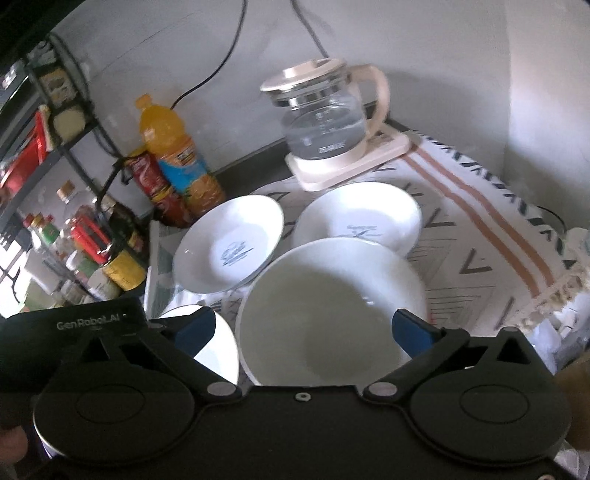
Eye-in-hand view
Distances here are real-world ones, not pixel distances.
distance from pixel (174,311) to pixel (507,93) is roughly 109.9 centimetres
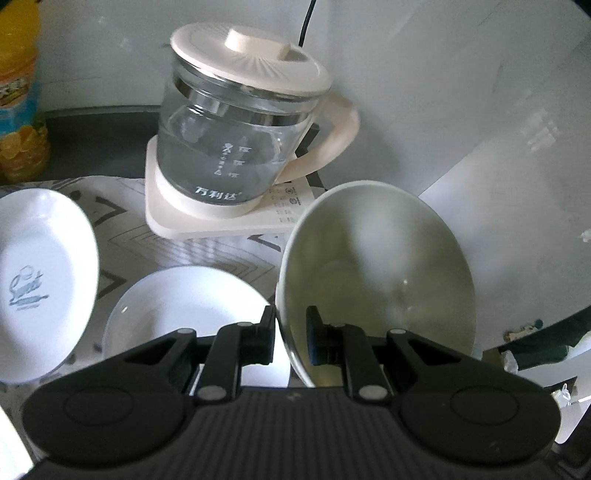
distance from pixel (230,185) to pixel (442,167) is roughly 72.2 centimetres
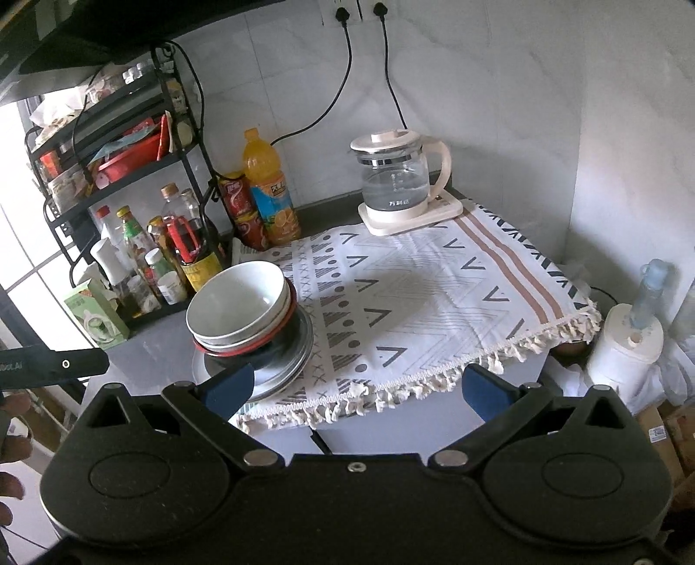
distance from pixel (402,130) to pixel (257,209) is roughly 37.4 centimetres
